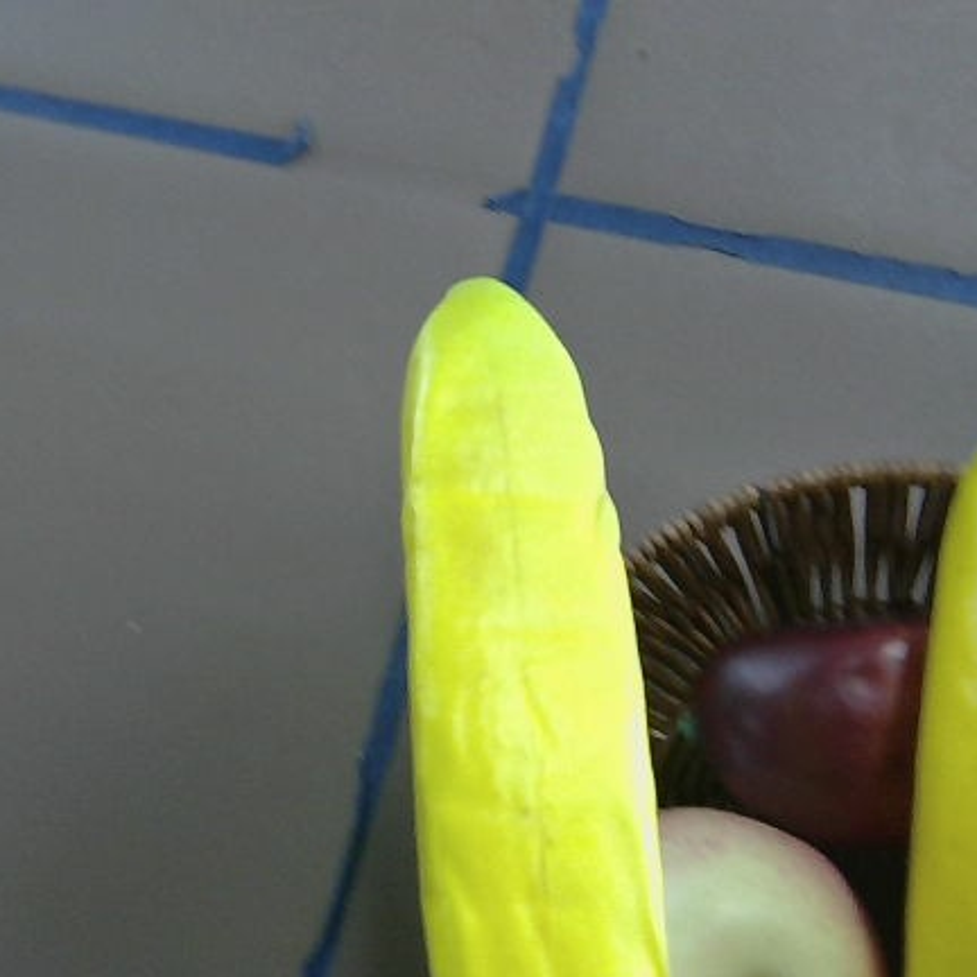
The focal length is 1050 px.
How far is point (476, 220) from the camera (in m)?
0.356
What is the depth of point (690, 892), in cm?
24.3
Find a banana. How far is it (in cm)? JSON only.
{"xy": [539, 876], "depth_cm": 12.3}
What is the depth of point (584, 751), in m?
0.128
